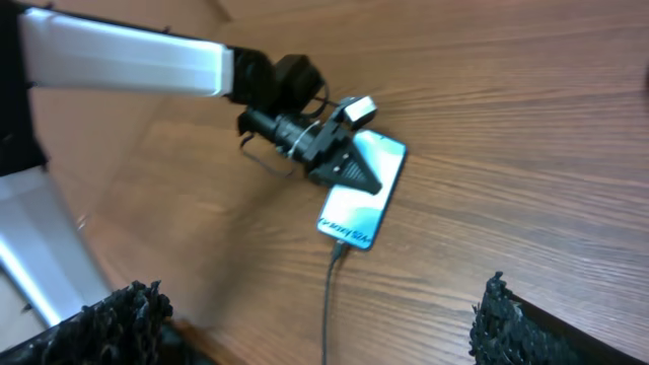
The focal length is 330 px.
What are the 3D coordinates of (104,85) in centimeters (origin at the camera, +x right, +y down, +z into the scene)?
(-19.4, -8.5, 29.2)

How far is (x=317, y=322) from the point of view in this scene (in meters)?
0.413

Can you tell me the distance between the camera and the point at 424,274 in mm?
381

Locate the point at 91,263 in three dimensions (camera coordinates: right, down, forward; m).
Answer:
(-0.226, 0.081, 0.320)

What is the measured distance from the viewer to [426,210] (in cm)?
41.7

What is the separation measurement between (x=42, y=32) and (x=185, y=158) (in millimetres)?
506

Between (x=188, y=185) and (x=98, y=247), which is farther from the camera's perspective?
(x=98, y=247)

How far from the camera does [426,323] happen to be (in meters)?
0.355

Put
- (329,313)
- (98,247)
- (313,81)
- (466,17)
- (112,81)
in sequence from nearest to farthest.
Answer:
(112,81) → (329,313) → (313,81) → (466,17) → (98,247)

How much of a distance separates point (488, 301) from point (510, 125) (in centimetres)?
39.8

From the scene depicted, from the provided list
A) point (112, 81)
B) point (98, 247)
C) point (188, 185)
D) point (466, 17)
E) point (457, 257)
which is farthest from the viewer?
point (98, 247)

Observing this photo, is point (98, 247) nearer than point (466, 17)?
No

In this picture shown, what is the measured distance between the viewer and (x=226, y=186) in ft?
2.052

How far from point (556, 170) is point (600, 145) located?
5.2 cm

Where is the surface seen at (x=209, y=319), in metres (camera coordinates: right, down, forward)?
(-0.169, 0.210, 0.494)

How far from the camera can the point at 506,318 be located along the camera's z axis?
81 millimetres

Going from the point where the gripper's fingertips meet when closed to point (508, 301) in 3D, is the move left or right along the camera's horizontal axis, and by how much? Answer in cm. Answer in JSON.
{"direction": "right", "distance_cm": 4.7}

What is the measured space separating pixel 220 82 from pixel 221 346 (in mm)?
358

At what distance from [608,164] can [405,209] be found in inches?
8.69

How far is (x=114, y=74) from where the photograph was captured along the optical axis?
0.292m

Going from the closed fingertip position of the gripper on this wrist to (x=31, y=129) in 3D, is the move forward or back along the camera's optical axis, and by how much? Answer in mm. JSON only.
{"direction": "forward", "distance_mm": 157}

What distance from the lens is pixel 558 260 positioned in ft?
1.075

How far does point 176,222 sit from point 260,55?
1.328ft

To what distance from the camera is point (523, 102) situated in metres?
0.425

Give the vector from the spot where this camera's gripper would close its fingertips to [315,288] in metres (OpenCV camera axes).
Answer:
(-0.007, 0.108, 0.342)

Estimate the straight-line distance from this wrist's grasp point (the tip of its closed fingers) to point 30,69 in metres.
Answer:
0.295

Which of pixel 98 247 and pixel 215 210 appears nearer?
pixel 215 210
